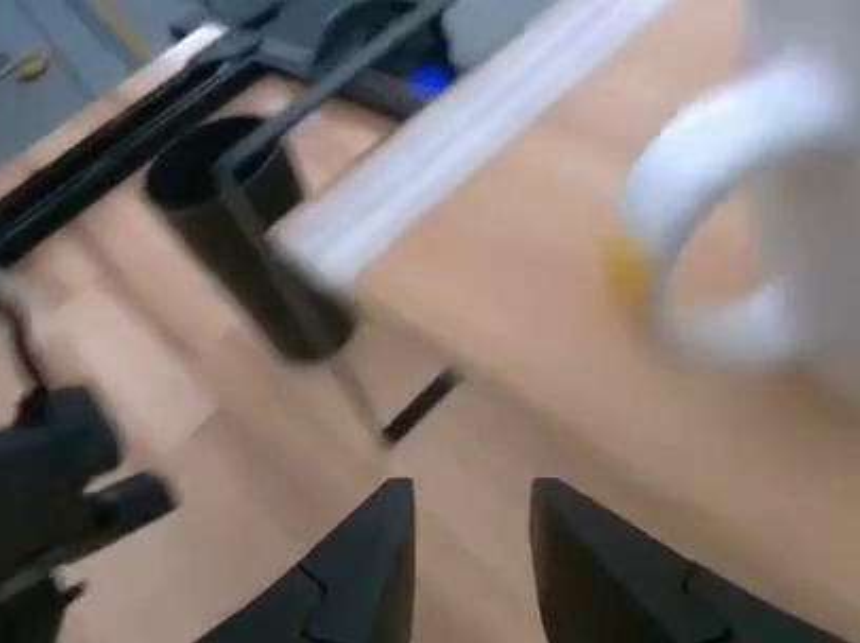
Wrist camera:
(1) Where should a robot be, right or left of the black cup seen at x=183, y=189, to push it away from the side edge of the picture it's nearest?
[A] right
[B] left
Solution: [B] left
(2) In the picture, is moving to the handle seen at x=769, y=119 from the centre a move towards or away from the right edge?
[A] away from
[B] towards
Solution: [B] towards
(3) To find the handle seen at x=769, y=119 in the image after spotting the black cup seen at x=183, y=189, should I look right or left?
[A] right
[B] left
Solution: [A] right
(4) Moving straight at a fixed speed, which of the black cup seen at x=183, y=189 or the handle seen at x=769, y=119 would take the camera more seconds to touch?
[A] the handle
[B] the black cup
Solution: [B] the black cup
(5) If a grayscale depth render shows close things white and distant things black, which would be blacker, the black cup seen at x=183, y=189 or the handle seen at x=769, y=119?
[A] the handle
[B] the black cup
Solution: [B] the black cup
